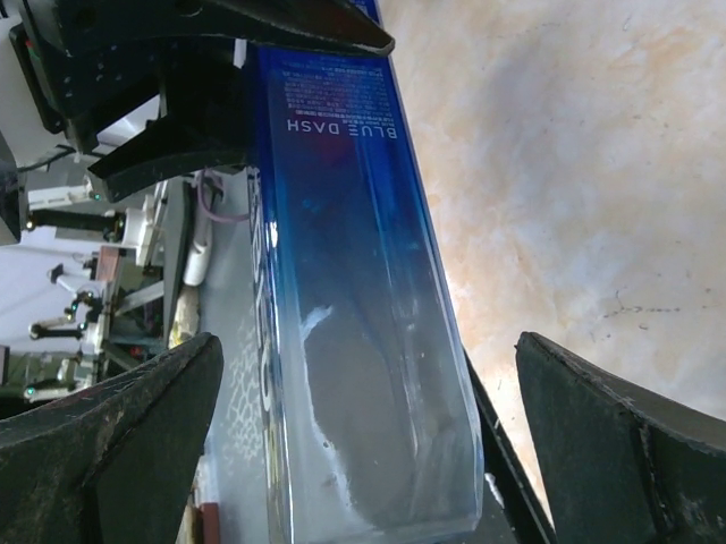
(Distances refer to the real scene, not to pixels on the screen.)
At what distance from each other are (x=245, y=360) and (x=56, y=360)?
3244 mm

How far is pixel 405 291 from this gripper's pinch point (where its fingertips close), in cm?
2.0

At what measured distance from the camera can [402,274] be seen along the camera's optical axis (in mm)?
157

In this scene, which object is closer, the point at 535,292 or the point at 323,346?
the point at 323,346

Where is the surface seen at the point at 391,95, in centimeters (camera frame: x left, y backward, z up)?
(-1.2, -19.3, 6.9)

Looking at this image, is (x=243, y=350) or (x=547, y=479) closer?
(x=547, y=479)

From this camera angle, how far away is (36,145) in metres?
0.21

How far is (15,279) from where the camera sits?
3412 millimetres

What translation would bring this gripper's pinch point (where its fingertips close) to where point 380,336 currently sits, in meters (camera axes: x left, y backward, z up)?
(-0.003, 0.002, 0.002)

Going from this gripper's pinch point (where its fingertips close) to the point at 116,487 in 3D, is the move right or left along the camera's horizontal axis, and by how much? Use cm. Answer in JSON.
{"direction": "left", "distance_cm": 4.7}

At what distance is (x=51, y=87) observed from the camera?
17.9cm

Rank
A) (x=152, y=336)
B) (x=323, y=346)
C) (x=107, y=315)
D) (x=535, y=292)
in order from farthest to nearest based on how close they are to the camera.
(x=152, y=336)
(x=107, y=315)
(x=535, y=292)
(x=323, y=346)

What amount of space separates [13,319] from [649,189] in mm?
4050

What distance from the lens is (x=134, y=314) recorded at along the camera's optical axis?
123.31 inches

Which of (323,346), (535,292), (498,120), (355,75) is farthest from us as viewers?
(498,120)

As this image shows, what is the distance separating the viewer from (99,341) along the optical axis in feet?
9.14

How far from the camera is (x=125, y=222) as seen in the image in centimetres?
140.3

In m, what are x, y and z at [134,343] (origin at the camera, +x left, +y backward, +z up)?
(1.573, -3.427, -0.497)

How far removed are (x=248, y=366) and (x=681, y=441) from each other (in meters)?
0.58

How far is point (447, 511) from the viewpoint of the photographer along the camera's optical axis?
0.422 ft

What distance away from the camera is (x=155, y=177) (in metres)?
0.23

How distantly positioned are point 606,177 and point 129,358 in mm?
3465

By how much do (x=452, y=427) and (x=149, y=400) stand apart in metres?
0.08

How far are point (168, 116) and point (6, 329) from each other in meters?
3.91

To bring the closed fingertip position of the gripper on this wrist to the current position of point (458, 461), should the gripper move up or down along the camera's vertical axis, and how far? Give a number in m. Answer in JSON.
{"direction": "down", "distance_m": 0.031}

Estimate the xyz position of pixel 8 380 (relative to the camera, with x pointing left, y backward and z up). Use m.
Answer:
(2.400, -3.381, -0.735)

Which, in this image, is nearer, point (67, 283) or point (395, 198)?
point (395, 198)
